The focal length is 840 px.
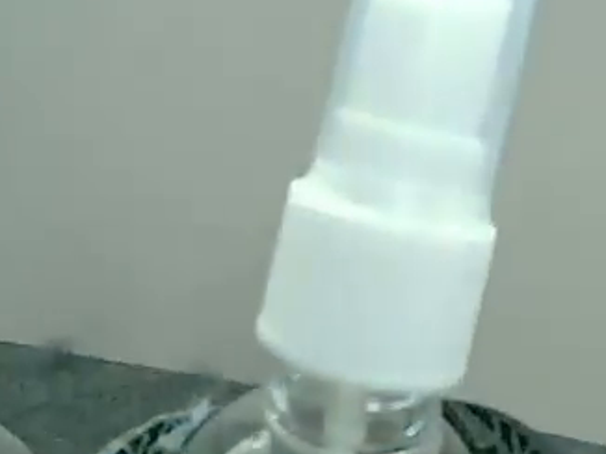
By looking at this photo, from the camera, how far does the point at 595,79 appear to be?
0.765 feet

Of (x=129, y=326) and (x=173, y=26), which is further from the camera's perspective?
(x=129, y=326)

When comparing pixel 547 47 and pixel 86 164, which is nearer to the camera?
pixel 547 47

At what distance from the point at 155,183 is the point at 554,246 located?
13.9cm

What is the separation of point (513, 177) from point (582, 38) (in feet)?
0.150

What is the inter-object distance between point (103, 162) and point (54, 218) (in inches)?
1.35

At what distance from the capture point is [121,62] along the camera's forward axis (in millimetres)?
285

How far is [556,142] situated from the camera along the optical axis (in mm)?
244

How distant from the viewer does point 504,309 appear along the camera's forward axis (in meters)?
0.272

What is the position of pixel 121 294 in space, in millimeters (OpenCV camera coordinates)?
(-69, 26, 326)

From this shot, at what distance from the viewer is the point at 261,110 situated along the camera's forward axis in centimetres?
27.4

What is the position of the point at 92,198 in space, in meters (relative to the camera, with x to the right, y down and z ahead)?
(-0.077, -0.010, 0.313)

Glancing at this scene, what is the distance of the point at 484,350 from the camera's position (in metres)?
0.281

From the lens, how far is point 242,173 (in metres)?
0.286

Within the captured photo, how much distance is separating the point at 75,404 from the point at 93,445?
0.089ft

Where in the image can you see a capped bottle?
(389, 237)

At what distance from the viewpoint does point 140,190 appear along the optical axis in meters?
0.304

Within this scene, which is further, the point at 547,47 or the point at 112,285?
the point at 112,285
